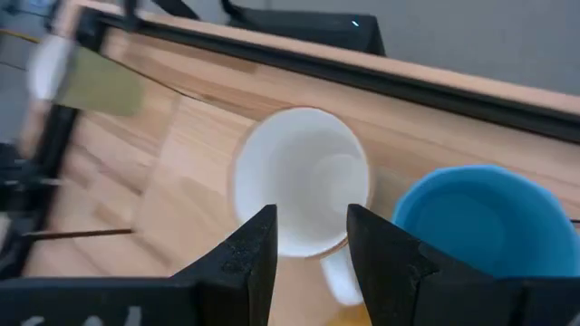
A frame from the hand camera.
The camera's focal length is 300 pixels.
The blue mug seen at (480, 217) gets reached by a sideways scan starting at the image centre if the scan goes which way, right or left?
right

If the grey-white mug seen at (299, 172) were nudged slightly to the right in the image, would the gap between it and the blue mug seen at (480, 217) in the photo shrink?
yes

